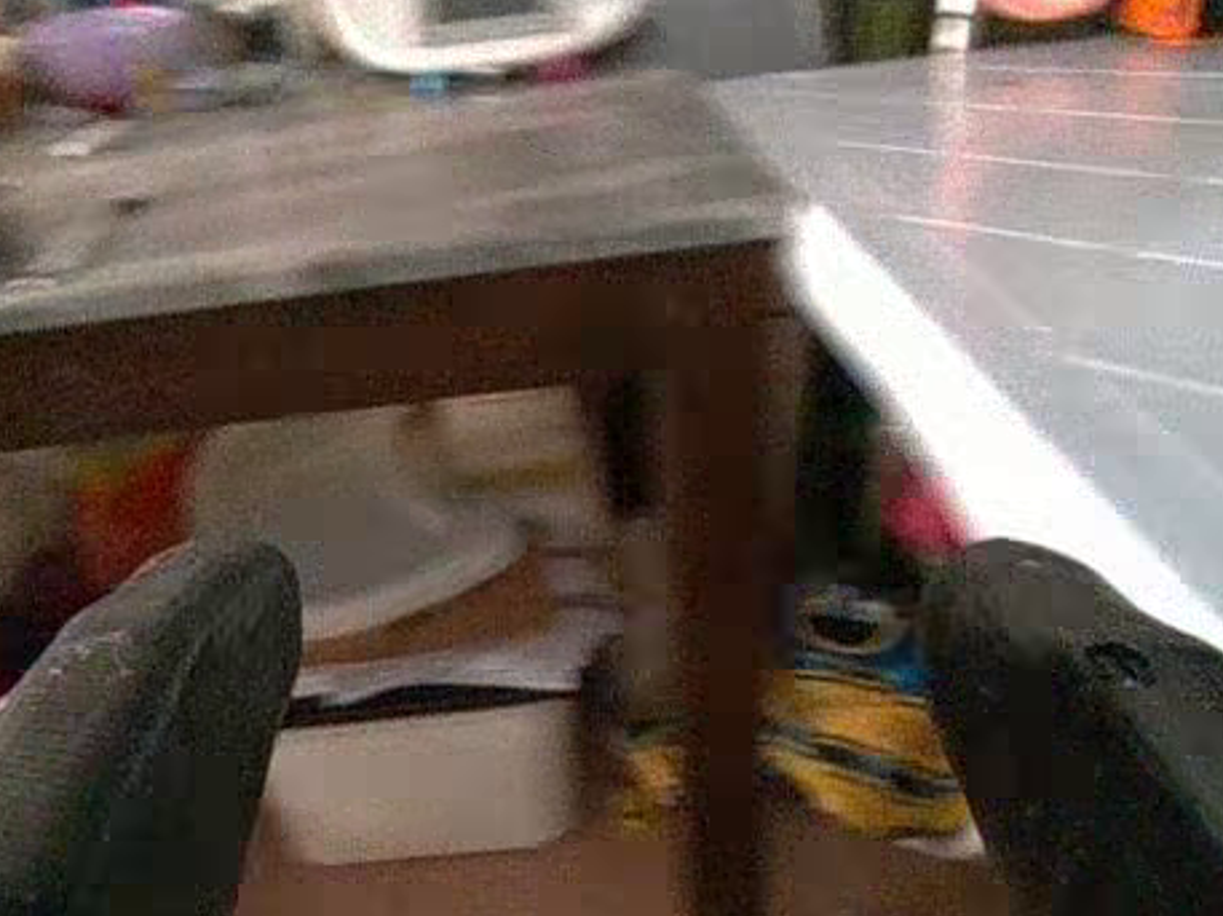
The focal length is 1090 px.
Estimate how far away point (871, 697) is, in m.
0.92
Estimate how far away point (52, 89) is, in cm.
89.8
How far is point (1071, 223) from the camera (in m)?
0.44
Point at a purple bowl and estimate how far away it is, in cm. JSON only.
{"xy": [89, 57], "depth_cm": 88.0}
